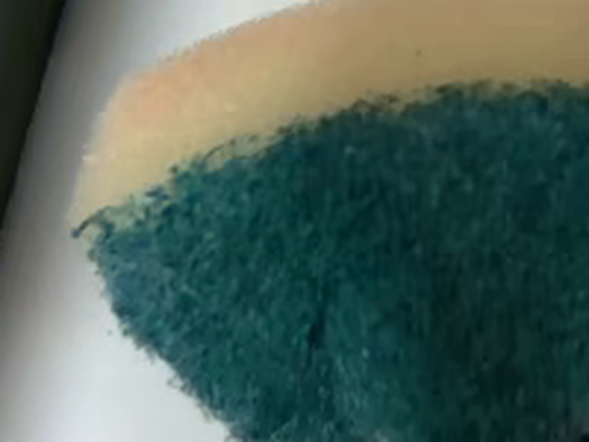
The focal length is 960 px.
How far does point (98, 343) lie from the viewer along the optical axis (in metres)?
0.191

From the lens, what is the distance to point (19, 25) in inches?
6.33

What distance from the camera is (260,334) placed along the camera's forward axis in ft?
0.250

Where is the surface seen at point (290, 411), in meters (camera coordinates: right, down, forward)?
(0.000, 0.015, 0.079)

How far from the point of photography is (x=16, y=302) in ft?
0.621

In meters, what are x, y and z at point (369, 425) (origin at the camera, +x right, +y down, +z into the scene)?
(0.006, 0.016, 0.076)

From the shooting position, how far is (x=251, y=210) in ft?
0.239

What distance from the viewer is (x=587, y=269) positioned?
0.234 ft

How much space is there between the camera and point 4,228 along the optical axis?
0.609 feet

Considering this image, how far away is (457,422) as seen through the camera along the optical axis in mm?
73

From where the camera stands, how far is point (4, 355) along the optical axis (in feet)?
0.631
